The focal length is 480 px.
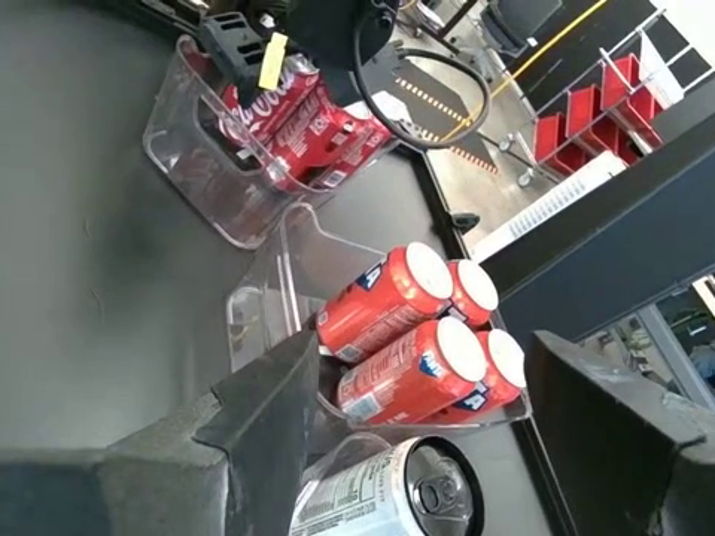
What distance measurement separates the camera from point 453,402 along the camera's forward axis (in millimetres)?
391

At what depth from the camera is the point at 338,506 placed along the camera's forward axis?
9.46 inches

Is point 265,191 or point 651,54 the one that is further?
point 651,54

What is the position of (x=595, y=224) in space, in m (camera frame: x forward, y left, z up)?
(1.401, -0.705, 0.130)

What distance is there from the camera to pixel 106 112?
0.441 meters

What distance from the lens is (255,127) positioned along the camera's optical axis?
486 mm

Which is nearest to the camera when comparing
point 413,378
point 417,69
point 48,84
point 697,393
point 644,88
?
point 413,378

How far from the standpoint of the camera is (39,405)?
0.286 metres

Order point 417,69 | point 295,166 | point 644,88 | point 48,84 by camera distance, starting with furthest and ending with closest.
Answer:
point 417,69 > point 644,88 > point 295,166 > point 48,84

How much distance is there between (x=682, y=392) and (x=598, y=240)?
1880 millimetres

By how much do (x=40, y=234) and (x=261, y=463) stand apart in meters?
0.345

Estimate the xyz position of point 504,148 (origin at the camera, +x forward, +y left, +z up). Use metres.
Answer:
(4.265, -1.316, 1.072)

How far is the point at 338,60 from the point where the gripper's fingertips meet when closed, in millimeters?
271

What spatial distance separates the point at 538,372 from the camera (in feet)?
0.310

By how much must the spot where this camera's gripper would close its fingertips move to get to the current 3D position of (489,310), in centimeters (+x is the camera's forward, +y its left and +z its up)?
(32.5, -10.5, -2.0)

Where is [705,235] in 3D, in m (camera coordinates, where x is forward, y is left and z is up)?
(1.306, -0.976, 0.090)

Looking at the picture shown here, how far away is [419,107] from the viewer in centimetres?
351.4

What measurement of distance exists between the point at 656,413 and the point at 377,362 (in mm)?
324

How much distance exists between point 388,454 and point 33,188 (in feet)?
1.031

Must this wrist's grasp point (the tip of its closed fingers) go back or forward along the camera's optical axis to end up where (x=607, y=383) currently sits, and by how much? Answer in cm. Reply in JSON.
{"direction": "back", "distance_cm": 3.3}

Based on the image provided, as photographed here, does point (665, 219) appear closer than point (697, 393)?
Yes

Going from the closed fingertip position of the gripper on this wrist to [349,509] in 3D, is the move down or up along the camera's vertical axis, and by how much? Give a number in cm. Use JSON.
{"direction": "down", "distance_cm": 9.9}

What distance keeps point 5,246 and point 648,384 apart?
0.372 meters

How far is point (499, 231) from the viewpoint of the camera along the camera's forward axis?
7.922 ft

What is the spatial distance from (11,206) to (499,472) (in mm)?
517

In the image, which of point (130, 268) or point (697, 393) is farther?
point (697, 393)

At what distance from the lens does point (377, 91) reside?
392 millimetres
